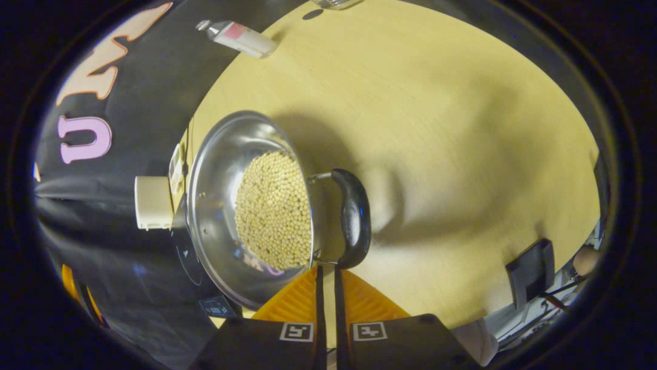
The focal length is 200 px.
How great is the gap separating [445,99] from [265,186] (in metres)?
0.254

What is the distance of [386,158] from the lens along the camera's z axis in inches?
7.40

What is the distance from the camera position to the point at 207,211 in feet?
0.898

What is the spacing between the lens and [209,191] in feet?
0.906

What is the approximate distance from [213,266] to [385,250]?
0.265 m

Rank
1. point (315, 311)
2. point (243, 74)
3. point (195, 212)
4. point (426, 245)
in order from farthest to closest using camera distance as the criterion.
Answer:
point (243, 74)
point (195, 212)
point (426, 245)
point (315, 311)

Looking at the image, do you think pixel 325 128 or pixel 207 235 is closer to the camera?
pixel 325 128

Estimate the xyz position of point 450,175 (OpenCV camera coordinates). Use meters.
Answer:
(0.112, -0.011, 0.154)

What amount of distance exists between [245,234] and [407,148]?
0.269 metres

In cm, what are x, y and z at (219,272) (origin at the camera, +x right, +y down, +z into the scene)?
(-17.6, 15.8, 24.9)

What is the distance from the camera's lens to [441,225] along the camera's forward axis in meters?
0.155

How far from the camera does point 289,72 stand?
0.900ft

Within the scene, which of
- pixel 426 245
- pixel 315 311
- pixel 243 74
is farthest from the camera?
pixel 243 74

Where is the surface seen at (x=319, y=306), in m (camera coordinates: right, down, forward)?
(-0.004, 0.073, 0.085)

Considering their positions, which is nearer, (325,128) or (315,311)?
(315,311)

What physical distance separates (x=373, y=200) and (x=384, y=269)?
0.085 m

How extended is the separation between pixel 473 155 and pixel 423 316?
0.512ft

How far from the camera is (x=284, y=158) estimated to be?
24.4 centimetres

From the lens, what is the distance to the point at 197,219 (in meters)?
0.261

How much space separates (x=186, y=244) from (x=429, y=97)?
58.4cm

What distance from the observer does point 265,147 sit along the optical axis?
256mm

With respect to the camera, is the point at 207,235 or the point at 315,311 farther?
the point at 207,235

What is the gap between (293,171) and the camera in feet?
0.776
